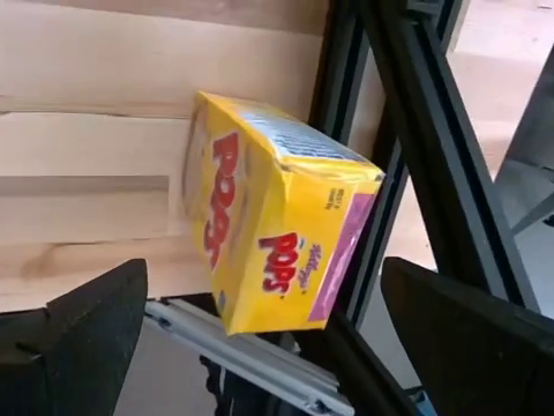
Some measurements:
**Question:** Please report the distance between the fingertips and the yellow cereal box at pixel (281, 186). [millimeters]
**Answer:** 26mm.

